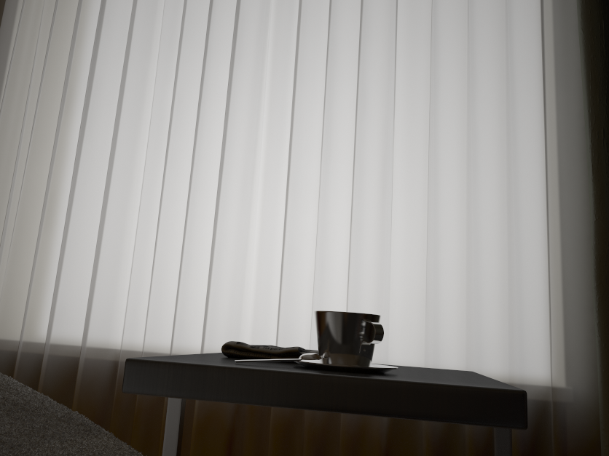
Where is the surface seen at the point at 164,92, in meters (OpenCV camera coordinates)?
(-0.49, -0.48, 2.22)

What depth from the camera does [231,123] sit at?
210 centimetres

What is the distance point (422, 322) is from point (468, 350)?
0.14 metres

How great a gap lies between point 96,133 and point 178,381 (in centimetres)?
165

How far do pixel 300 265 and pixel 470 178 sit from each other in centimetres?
56

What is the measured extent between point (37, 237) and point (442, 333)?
140 cm

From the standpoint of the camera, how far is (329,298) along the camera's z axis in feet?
6.34

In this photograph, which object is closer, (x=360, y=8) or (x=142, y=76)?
(x=360, y=8)

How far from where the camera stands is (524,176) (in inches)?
72.4

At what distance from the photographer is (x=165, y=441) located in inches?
42.7

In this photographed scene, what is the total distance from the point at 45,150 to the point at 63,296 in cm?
56

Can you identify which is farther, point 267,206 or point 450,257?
point 267,206

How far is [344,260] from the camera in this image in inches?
77.0

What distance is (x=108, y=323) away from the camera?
211 cm

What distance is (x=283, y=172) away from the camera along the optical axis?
2055mm

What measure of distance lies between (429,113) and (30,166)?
143 cm

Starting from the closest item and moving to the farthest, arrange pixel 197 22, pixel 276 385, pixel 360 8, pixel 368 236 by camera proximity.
pixel 276 385
pixel 368 236
pixel 360 8
pixel 197 22

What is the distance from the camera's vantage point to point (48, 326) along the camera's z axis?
7.03 ft

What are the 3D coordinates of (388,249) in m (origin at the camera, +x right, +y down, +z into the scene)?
(0.24, 0.06, 1.88)

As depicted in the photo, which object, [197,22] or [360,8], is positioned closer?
[360,8]

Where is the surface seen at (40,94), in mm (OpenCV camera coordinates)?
(-989, -498, 2344)

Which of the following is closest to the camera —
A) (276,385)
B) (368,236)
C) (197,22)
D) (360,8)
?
(276,385)

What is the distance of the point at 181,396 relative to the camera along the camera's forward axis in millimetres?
827
